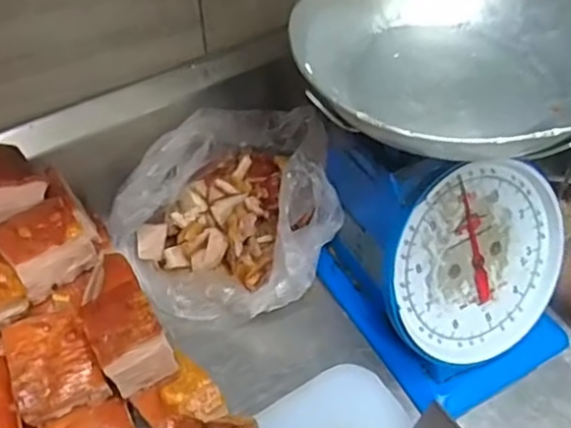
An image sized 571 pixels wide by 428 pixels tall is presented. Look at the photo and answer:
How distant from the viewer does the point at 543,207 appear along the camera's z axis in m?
0.624

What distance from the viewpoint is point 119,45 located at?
2.201 feet

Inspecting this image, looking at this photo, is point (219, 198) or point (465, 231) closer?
point (465, 231)

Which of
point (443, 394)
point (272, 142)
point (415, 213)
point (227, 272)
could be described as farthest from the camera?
point (272, 142)

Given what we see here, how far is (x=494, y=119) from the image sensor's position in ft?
1.682

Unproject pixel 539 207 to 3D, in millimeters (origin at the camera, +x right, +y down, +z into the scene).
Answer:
(244, -7, 623)

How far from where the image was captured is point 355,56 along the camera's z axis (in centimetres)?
56.0

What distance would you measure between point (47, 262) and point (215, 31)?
0.325m

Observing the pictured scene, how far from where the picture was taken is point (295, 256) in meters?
0.646

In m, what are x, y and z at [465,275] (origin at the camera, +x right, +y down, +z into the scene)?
(0.167, 0.056, 0.603)

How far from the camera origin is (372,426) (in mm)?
593

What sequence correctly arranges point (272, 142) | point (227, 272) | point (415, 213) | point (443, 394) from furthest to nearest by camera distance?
point (272, 142), point (227, 272), point (443, 394), point (415, 213)

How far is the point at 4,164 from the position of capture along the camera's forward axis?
61.0 centimetres

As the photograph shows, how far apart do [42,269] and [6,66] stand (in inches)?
8.29

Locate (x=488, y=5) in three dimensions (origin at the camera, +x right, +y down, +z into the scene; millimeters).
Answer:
(186, -191, 580)

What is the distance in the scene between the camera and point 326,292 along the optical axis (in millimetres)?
718

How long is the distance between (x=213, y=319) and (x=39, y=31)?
0.339 meters

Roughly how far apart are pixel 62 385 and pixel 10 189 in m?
0.181

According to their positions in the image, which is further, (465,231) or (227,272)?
(227,272)

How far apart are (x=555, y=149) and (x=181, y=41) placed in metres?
0.431

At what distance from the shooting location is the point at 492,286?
2.042ft

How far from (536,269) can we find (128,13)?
488mm

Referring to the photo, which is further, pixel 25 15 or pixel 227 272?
pixel 227 272
